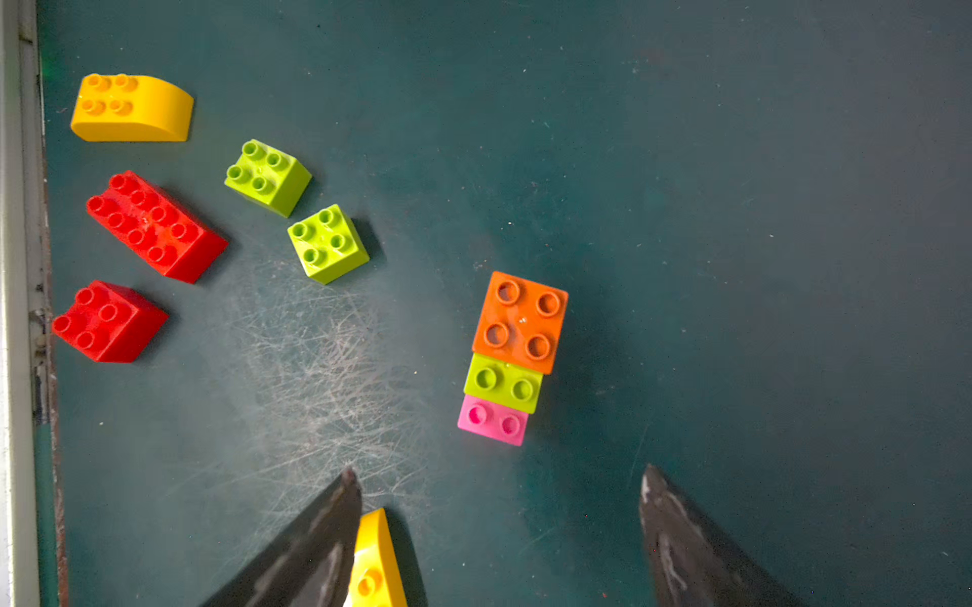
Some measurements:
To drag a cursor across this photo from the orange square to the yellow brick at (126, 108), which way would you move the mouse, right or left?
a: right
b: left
b: left
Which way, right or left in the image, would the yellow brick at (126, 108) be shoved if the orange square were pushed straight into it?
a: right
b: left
b: left
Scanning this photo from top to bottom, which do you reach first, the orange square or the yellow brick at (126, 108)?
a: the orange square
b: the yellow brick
b: the yellow brick
